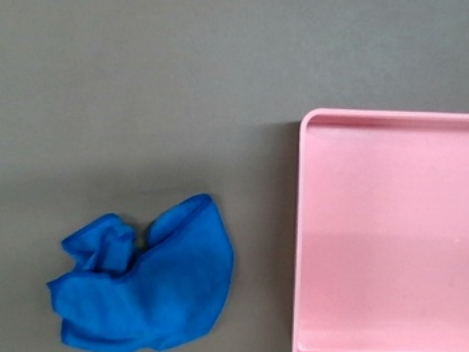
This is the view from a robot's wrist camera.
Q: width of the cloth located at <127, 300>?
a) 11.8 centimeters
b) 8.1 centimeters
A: a
